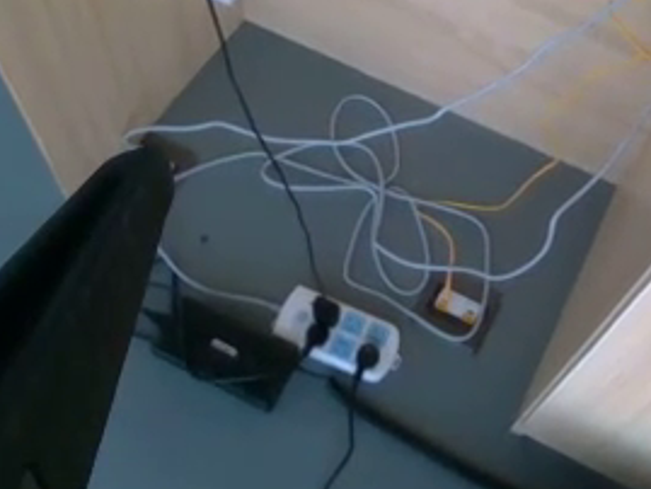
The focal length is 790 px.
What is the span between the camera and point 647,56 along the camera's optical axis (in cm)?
99.7

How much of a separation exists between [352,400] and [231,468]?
17.2cm

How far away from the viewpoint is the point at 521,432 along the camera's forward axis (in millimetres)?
1029

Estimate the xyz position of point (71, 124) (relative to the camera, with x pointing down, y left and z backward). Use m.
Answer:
(-0.156, 0.323, -1.084)

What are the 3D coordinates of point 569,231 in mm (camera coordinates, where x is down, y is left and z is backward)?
(-20, -367, -1186)

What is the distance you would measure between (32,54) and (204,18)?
0.334 metres

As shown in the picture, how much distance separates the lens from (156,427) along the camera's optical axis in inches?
42.18

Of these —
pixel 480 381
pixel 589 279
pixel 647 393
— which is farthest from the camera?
pixel 480 381

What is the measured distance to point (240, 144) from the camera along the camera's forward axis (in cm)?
123.3

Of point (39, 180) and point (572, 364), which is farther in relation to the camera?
point (39, 180)

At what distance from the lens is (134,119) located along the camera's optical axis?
120.0 centimetres

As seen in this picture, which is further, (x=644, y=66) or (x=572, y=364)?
(x=644, y=66)

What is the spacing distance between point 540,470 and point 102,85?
2.504ft

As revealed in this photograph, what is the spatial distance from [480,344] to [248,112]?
0.495m

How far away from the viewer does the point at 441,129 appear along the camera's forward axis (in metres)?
1.251

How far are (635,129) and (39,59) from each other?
78.1cm

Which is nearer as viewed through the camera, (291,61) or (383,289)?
(383,289)

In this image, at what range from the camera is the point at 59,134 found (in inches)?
42.27

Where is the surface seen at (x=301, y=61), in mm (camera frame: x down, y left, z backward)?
(-293, 36, -1299)

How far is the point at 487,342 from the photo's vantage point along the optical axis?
1.121 meters

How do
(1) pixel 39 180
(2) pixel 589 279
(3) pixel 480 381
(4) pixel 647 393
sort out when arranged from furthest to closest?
(1) pixel 39 180 > (3) pixel 480 381 > (2) pixel 589 279 > (4) pixel 647 393

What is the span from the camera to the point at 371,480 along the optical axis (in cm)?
105.2

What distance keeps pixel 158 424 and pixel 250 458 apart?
12.4 centimetres
